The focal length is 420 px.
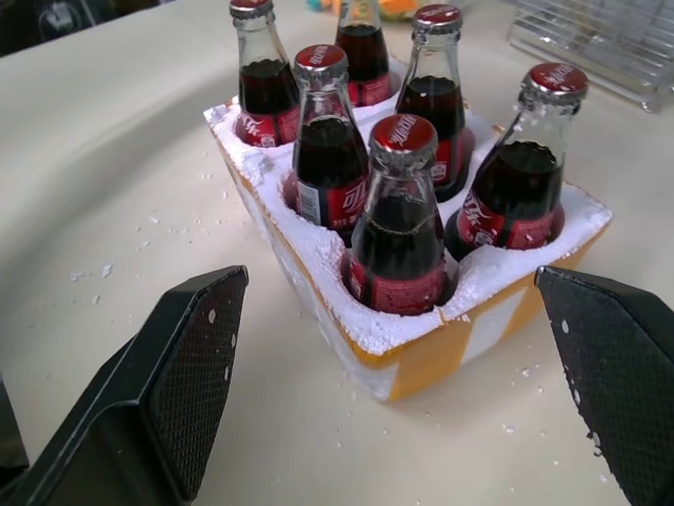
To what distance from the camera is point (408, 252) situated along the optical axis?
0.640 ft

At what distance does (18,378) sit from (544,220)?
1.247ft

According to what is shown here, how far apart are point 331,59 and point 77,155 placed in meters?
0.392

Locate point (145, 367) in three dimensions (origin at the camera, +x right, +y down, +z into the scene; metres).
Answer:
(-0.027, 0.017, 0.060)

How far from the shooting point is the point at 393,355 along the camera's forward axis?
20.0 centimetres

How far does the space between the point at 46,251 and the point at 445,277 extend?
36.3 centimetres

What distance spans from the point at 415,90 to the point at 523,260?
12.1 cm

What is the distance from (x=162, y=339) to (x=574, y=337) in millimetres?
80

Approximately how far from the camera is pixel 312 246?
0.246 meters

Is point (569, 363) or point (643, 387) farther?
point (569, 363)

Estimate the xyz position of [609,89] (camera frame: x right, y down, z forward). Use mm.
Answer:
(327, -193, 486)

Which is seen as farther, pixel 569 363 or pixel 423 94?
pixel 423 94

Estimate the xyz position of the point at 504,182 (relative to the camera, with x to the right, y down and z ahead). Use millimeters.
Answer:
(91, -37, 218)

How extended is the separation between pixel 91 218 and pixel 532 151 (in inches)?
15.46

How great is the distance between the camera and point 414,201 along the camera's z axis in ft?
0.598

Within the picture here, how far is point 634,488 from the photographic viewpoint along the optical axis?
0.221 feet

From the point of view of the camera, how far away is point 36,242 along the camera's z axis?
390 mm

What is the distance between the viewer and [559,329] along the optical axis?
0.092m

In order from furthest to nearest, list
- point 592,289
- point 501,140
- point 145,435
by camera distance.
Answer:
point 501,140 → point 592,289 → point 145,435

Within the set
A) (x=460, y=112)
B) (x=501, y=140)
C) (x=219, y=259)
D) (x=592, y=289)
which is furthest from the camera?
(x=219, y=259)

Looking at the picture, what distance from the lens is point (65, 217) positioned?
40.9 cm

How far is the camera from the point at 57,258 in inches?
14.80

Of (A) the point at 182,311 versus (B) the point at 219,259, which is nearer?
(A) the point at 182,311
